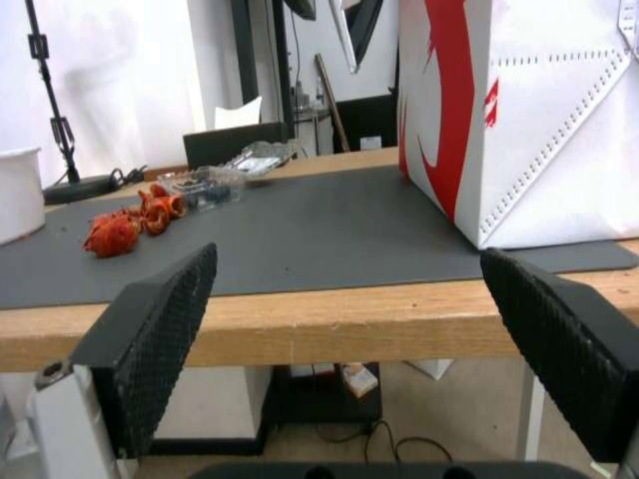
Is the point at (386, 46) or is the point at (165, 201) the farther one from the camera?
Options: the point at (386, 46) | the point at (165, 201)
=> the point at (386, 46)
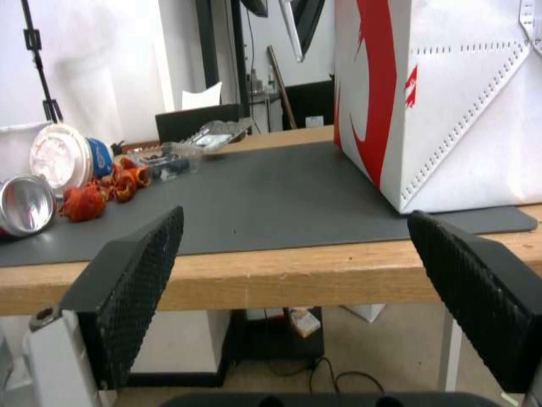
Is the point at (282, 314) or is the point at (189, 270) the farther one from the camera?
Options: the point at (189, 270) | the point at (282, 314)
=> the point at (282, 314)
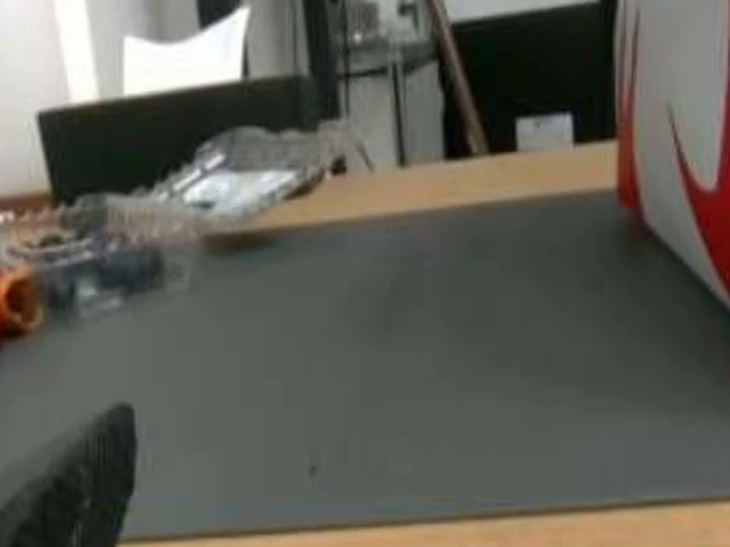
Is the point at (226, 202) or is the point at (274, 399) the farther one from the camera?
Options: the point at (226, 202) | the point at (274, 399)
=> the point at (226, 202)
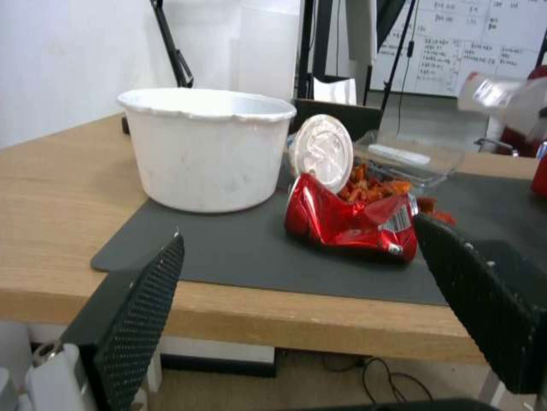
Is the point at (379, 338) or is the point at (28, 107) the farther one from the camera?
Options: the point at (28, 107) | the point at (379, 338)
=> the point at (28, 107)
